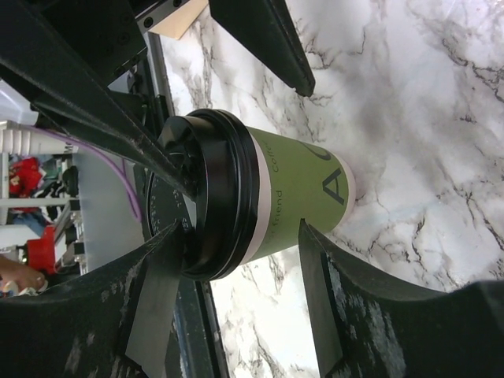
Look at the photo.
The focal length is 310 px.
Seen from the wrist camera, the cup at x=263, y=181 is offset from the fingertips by 1.0 centimetres to the right.
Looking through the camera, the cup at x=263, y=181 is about 13.8 centimetres away.
